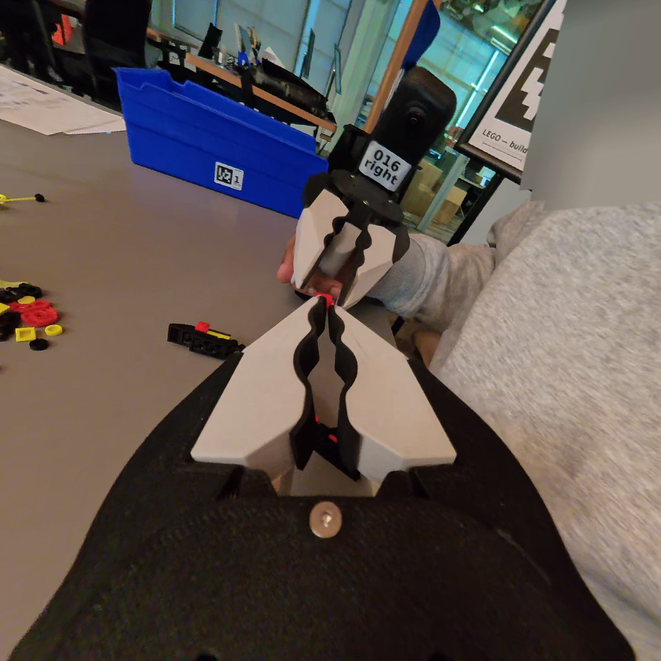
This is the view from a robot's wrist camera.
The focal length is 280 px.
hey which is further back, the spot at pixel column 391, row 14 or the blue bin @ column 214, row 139 The spot at pixel column 391, row 14.
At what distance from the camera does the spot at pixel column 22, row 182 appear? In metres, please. 0.275 metres.
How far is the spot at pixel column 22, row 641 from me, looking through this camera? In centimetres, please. 4.1 centimetres.
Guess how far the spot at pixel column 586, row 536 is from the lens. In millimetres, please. 139 millimetres.
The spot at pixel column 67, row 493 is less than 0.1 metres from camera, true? No.
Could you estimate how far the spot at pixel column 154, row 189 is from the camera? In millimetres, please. 367 millimetres.
